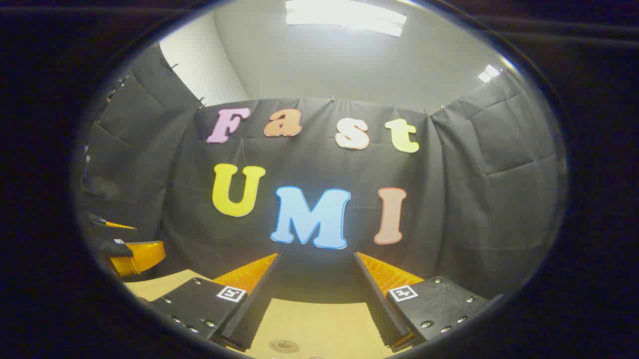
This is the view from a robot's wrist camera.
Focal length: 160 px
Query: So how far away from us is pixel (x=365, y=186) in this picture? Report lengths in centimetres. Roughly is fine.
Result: around 73 cm
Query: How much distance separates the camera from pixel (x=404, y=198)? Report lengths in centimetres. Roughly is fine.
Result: around 71 cm
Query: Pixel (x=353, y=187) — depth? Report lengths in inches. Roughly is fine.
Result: around 28 in
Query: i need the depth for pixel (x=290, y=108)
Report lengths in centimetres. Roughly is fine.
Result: around 94 cm
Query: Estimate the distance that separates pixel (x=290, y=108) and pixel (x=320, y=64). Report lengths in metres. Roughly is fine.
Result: around 1.53 m
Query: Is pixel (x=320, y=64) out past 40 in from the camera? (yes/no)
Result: yes
